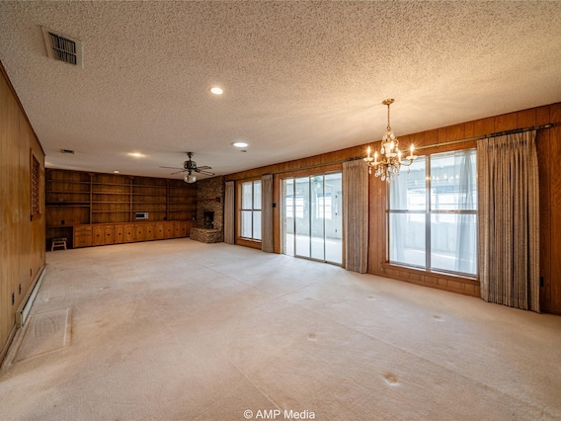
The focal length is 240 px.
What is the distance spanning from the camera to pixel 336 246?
20.9ft

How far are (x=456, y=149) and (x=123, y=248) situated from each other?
9.61 metres

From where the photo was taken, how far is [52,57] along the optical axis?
81.0 inches

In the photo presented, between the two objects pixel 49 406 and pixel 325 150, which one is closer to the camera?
pixel 49 406

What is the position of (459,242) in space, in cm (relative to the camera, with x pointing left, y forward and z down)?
(-300, 396, 54)

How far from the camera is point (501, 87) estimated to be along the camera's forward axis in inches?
106

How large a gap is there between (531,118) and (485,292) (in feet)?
8.40

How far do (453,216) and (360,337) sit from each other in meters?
2.83

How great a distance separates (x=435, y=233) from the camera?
13.8 ft

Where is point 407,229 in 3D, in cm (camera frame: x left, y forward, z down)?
(-243, 453, 37)

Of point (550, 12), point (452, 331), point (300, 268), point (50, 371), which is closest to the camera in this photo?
point (550, 12)

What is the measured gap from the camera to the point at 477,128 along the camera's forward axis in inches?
147

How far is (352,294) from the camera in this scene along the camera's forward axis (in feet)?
12.5

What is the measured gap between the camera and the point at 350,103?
9.93 feet

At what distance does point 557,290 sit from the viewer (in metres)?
3.12

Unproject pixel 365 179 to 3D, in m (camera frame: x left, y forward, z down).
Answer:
(-1.80, 4.99, -0.66)

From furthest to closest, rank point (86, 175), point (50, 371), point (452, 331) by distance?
point (86, 175)
point (452, 331)
point (50, 371)

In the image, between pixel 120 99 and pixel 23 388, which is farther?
pixel 120 99

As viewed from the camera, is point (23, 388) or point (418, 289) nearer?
point (23, 388)

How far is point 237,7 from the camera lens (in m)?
1.55

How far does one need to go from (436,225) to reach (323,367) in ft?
11.0

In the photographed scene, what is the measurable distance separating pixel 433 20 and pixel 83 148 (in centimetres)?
653

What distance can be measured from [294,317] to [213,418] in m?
1.57
